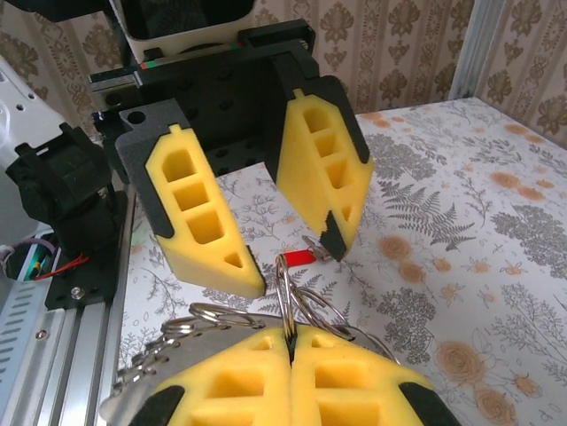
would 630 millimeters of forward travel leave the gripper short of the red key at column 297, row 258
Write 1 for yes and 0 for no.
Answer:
0
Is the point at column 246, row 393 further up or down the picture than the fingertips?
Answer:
The point at column 246, row 393 is further down in the picture.
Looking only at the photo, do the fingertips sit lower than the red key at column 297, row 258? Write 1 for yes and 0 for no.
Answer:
1.
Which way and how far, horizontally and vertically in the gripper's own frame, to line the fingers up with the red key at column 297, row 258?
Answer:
Go 14 millimeters right and 153 millimeters down.
